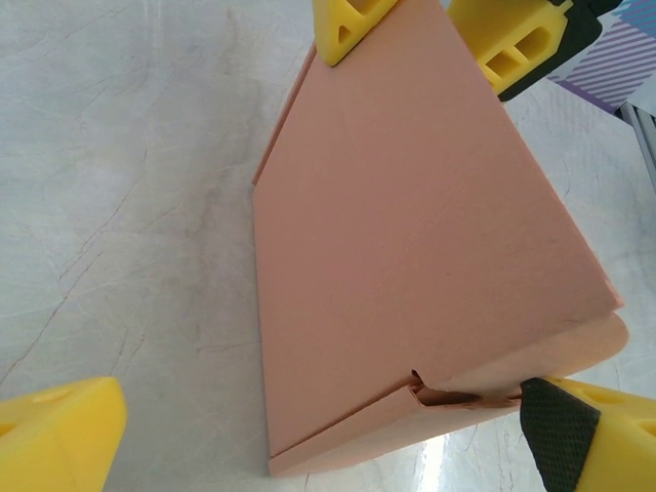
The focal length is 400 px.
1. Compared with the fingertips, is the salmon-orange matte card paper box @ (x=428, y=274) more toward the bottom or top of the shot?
The salmon-orange matte card paper box @ (x=428, y=274) is closer to the top edge than the fingertips.
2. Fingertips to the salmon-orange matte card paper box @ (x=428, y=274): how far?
Something like 3.7 centimeters.
